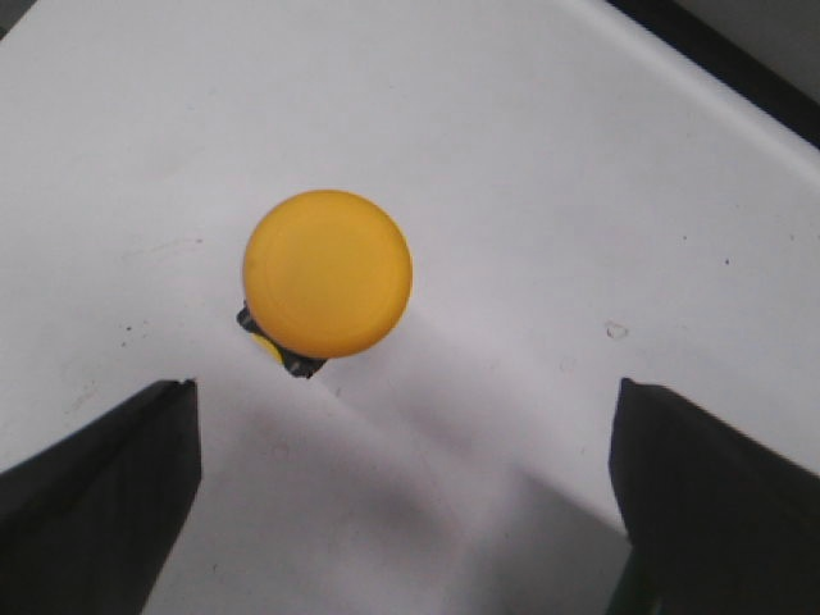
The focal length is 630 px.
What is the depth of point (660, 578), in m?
0.09
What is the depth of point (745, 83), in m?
0.27
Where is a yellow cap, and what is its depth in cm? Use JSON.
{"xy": [328, 265], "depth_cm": 14.2}
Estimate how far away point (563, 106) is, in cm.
25.0
